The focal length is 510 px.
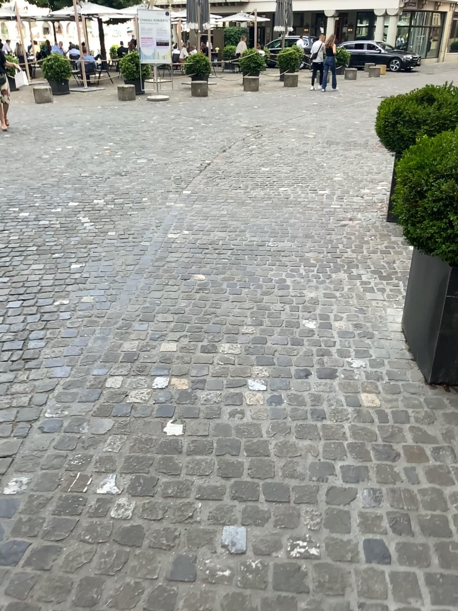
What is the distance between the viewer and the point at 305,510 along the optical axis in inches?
67.9

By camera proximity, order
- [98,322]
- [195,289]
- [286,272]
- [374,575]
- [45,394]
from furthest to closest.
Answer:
1. [286,272]
2. [195,289]
3. [98,322]
4. [45,394]
5. [374,575]

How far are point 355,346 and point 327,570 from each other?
1.38m

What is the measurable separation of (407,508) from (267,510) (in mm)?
477

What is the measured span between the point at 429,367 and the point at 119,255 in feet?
8.32

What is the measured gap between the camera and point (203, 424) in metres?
2.16

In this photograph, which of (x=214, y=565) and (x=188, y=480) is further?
(x=188, y=480)

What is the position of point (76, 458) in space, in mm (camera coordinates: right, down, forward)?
(-592, 621, 1978)

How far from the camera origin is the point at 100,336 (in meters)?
2.87

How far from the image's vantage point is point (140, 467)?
6.33ft

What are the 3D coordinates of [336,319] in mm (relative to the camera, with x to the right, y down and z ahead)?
(639, 124, 2994)

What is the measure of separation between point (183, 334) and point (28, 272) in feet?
5.21

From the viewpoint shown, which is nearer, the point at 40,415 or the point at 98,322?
the point at 40,415

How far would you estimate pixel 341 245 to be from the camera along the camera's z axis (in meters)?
4.11

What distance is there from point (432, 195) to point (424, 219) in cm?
10

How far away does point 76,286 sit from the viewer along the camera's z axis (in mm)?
3518

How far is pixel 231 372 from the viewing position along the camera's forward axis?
2.52 metres

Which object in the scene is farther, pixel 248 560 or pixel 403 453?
pixel 403 453

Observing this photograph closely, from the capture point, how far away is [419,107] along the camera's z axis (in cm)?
426

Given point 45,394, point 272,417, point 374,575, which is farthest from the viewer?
point 45,394

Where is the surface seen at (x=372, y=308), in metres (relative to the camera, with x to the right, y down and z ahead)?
(0.89, 0.06, 3.12)

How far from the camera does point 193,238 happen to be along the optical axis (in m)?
4.36

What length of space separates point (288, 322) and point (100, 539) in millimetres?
1677
